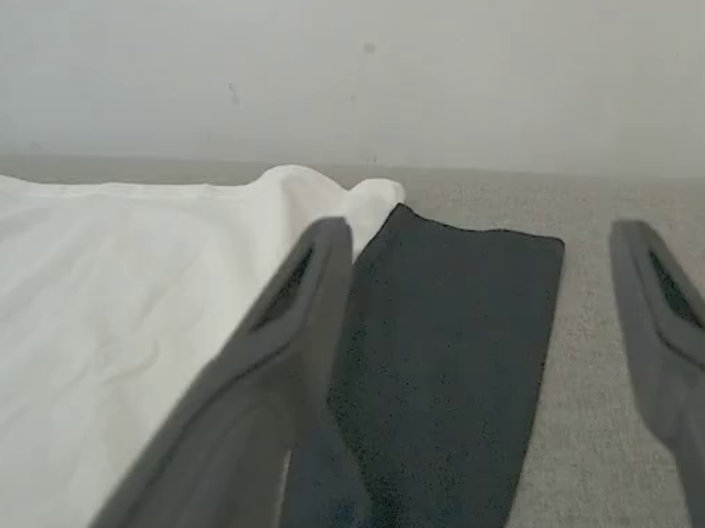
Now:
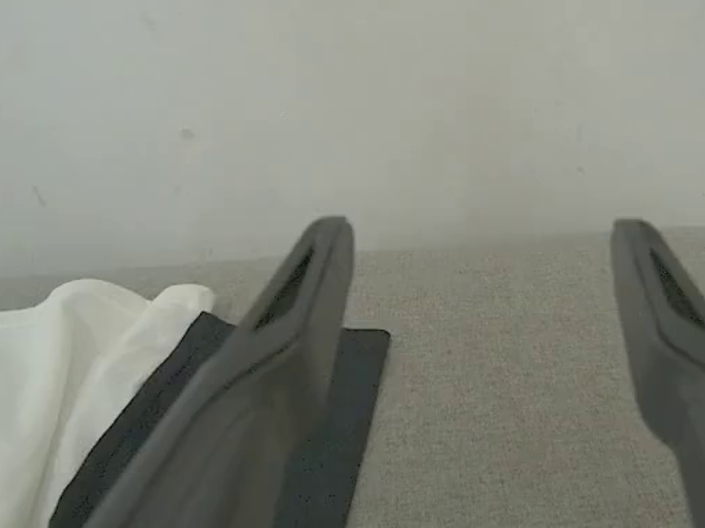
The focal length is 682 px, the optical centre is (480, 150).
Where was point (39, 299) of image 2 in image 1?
[250, 179]
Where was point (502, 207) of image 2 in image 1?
[652, 148]
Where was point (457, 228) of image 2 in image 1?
[604, 163]
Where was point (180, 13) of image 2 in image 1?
out of view
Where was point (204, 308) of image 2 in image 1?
[399, 200]
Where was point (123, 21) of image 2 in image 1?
out of view
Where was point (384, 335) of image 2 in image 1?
[558, 243]
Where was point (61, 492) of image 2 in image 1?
hidden
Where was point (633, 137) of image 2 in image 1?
out of view
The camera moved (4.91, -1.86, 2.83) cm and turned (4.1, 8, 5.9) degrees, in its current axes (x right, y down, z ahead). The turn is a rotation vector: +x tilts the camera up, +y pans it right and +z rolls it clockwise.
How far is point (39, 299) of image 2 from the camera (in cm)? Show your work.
In image 1: (250, 179)
Lens distortion: small
Corrected for the turn = (250, 179) rotated by (-4.1, -8, -5.9) degrees = (143, 262)
Shift in x = 143 - 39 = 104 px
Pixels from centre = 143 - 480 = -337 px
Depth = (focal length · move right - pixels from centre · move ahead) / shift = (682 · 4.91 - (-337) · 2.83) / 104 = (3348.62 - (-953.71)) / 104 = 4302.33 / 104 = 41.4 cm
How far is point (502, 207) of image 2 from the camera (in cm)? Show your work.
In image 1: (652, 148)
Lens distortion: small
Corrected for the turn = (652, 148) rotated by (-4.1, -8, -5.9) degrees = (555, 184)
Shift in x = 555 - 502 = 53 px
Pixels from centre = 555 - 480 = 75 px
Depth = (focal length · move right - pixels from centre · move ahead) / shift = (682 · 4.91 - 75 · 2.83) / 53 = (3348.62 - 212.25) / 53 = 3136.37 / 53 = 59.2 cm
